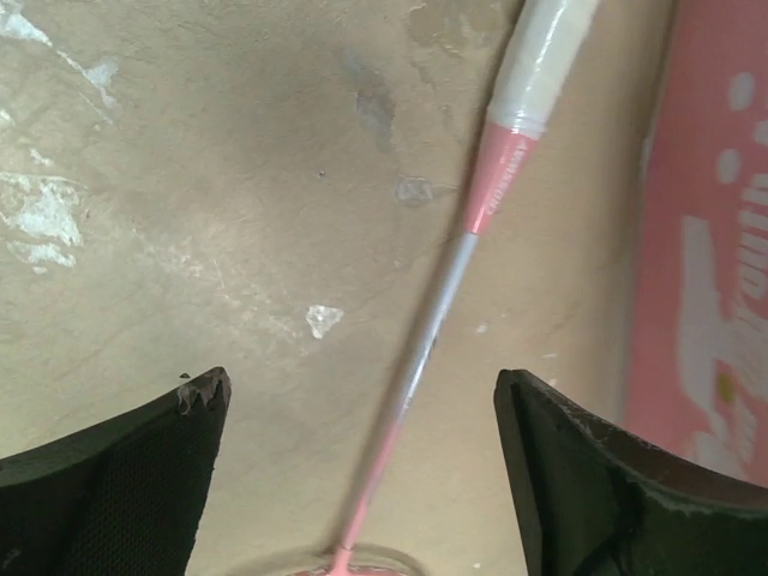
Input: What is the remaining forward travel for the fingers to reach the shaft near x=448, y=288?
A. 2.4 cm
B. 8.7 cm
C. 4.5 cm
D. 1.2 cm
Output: B
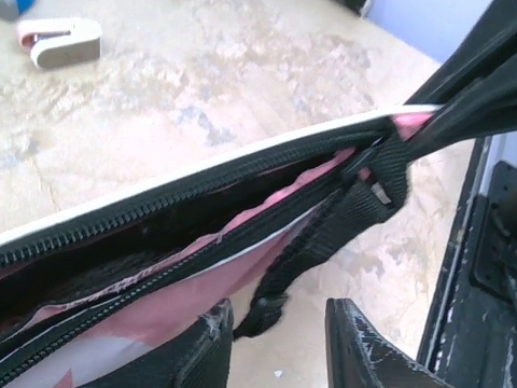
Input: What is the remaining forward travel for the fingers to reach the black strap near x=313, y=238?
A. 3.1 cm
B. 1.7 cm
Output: B
